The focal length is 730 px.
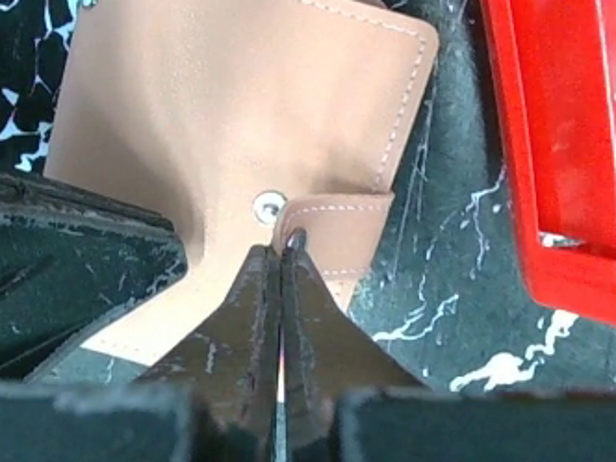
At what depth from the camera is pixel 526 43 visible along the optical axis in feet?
0.46

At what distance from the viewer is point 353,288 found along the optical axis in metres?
0.18

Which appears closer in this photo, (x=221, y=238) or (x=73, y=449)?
(x=73, y=449)

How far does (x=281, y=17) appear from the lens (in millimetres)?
160

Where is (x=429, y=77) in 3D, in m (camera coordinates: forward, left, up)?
(0.176, -0.030, 0.038)

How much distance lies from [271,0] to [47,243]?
7.1cm

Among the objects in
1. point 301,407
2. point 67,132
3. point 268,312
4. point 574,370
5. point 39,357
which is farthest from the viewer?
point 574,370

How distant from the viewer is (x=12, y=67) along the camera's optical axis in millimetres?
181

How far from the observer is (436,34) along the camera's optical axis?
0.17 meters

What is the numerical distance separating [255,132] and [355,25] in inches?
1.32

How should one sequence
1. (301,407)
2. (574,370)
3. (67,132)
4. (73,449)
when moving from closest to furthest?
(73,449)
(301,407)
(67,132)
(574,370)

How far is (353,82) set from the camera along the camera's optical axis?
164 millimetres

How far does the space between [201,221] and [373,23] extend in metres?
0.06

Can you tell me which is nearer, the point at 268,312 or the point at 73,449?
the point at 73,449

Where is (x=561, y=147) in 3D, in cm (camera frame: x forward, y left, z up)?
(14.3, -5.0, 1.7)

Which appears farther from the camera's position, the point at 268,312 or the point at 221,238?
the point at 221,238

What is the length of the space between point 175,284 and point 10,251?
5.2 cm

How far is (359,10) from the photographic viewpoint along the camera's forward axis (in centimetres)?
16.0

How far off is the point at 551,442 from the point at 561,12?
0.381 feet

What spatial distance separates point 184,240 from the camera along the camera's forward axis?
180mm

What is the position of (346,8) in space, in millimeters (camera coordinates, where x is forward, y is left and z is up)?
(159, -8, 50)

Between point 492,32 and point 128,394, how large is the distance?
0.13 m

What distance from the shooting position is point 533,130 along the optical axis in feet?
0.48
